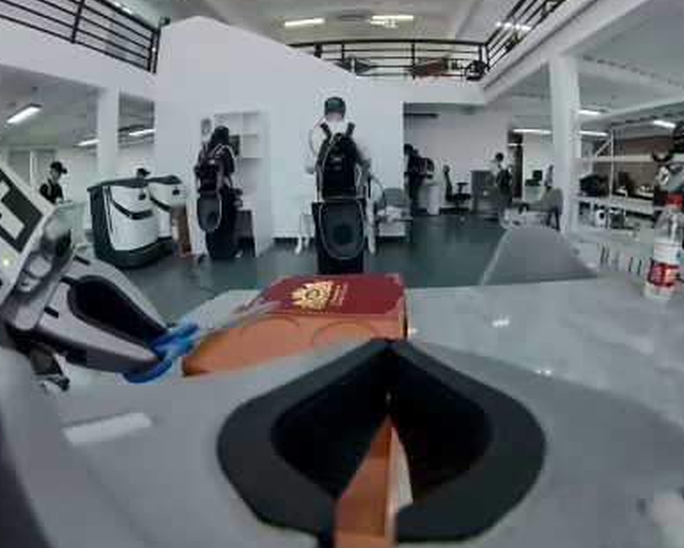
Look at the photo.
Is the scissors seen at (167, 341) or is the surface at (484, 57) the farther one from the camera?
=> The surface at (484, 57), it's more distant.
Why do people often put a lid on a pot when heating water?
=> A lid keeps the heat in, so the water boils sooner and uses less energy.
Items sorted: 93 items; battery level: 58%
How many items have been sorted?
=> 93 items
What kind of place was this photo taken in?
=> It was taken in a large indoor workspace with white walls, a dark green floor and a railed upper level.
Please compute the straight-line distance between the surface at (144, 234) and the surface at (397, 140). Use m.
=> Best guess: 3.44 m.
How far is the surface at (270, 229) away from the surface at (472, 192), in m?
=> Around 4.11 m.
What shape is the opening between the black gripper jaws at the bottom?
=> Pointed at the top, like an upside-down V
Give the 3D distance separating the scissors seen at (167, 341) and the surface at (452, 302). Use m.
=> The distance is about 0.48 m.
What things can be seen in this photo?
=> There are blue-handled scissors, a red and orange box, a bottle with a red cap, chairs, shelves, and several people, some wearing backpacks.
